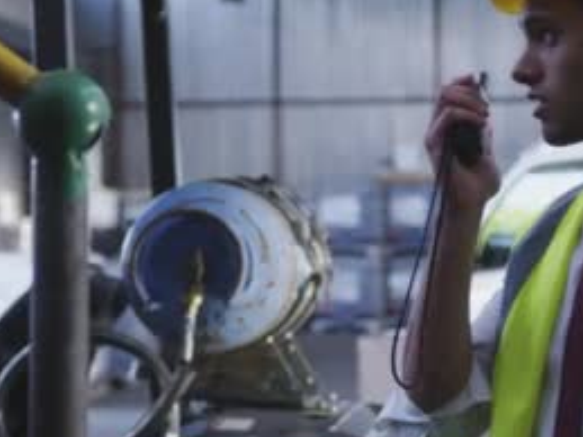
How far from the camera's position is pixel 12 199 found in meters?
25.6

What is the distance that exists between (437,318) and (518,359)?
0.13 m

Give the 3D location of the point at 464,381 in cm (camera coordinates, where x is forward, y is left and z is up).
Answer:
(220, -25, -24)

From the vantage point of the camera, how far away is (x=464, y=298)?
2135 millimetres

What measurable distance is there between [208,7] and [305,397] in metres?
24.7

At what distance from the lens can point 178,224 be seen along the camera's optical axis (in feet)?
11.7

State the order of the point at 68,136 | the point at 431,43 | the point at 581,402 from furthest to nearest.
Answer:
1. the point at 431,43
2. the point at 581,402
3. the point at 68,136

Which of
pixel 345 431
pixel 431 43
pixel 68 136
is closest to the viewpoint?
pixel 68 136

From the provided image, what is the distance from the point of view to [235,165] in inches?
1098

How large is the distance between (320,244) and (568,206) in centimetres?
167

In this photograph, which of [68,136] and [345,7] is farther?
[345,7]

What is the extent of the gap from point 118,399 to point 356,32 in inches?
591

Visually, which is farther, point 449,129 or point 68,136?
point 449,129

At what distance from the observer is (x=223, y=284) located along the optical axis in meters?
3.57

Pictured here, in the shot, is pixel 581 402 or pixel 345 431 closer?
pixel 581 402

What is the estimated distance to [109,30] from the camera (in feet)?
91.7

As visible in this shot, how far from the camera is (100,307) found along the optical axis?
402 cm

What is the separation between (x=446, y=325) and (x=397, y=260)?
19.2 m

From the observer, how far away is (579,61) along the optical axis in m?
2.04

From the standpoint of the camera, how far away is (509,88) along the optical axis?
2712 centimetres

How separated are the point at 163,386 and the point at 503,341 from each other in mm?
1484

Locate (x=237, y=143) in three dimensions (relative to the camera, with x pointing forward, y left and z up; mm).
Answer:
(27876, 991, 1386)

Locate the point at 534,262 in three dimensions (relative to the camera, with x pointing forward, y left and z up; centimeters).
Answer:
(223, -36, -7)
